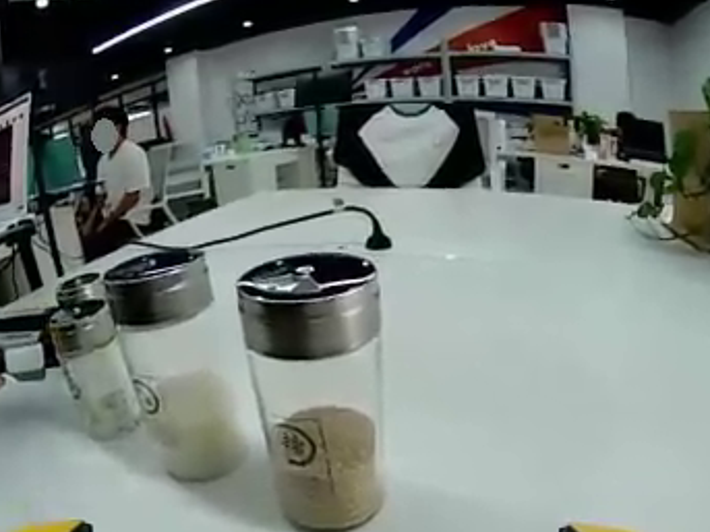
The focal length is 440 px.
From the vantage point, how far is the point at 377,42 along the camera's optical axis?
16.459 feet

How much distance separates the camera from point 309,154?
171.13 inches

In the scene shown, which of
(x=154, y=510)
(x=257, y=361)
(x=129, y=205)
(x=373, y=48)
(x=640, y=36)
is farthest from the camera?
(x=373, y=48)

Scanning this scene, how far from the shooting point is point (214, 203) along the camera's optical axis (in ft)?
11.882

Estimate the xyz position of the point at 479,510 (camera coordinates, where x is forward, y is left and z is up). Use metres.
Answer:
(0.185, -0.064, -0.118)

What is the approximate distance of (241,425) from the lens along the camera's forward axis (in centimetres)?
26.1

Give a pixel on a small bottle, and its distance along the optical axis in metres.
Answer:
(96,369), 0.233 metres

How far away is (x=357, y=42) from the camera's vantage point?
4974 millimetres

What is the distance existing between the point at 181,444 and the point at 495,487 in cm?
16.9

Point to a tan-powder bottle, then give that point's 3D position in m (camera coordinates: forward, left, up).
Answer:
[315,392], at (0.156, 0.014, -0.046)

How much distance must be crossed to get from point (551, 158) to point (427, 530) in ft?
9.096

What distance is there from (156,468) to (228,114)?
6328 millimetres

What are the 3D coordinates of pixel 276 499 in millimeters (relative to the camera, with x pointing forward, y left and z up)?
(199, 40, -120)

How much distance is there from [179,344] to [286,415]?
0.068 meters

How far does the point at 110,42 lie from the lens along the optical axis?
417.9 cm

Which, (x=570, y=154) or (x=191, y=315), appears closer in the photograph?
(x=191, y=315)

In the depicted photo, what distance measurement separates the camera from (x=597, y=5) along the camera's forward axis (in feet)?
12.487

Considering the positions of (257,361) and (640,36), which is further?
(640,36)

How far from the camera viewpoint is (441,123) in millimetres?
1339

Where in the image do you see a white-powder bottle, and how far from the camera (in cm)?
(176, 367), 19.2 cm
